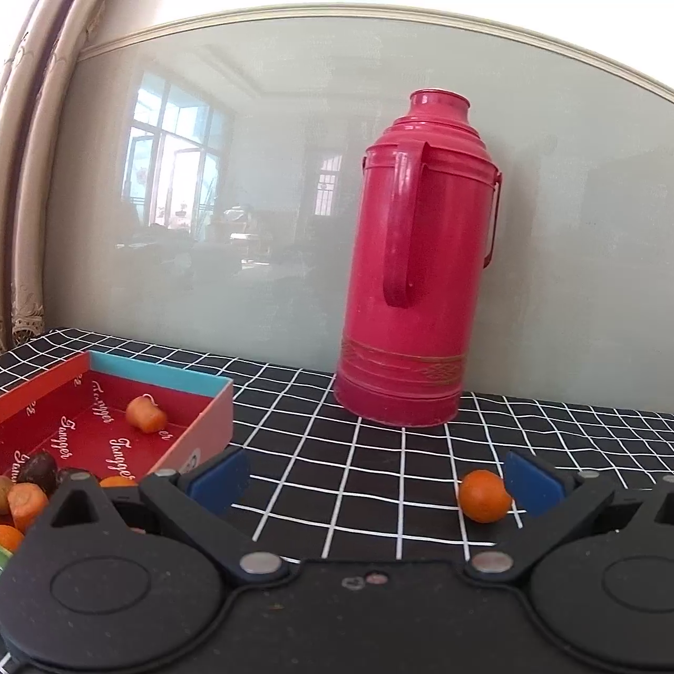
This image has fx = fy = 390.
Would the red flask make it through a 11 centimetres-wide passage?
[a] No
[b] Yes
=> a
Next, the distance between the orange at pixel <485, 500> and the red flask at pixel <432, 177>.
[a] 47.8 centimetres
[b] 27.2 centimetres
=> b
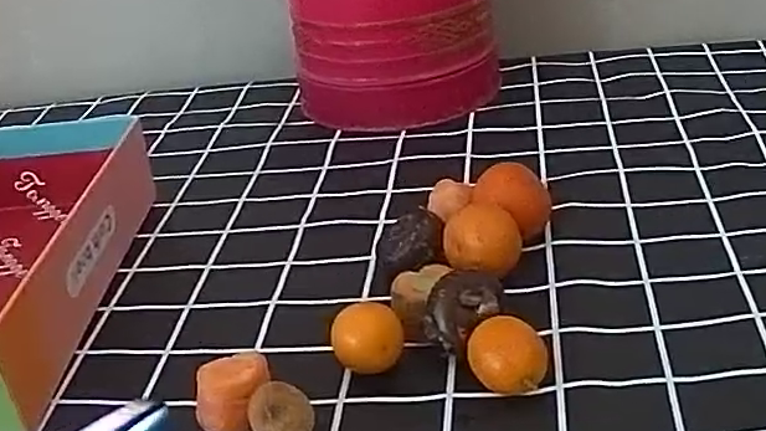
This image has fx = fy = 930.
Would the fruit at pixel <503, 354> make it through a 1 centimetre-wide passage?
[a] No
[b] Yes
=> a
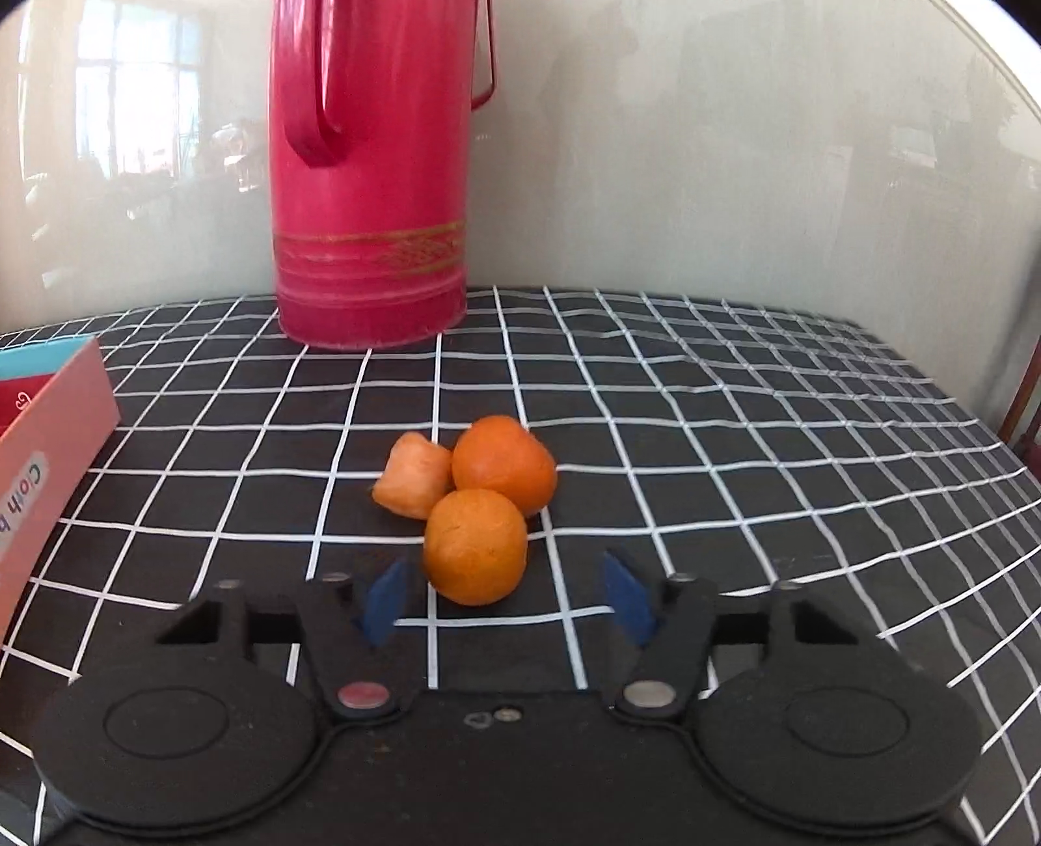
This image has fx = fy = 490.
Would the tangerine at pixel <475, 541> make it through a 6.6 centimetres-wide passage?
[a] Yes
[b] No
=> a
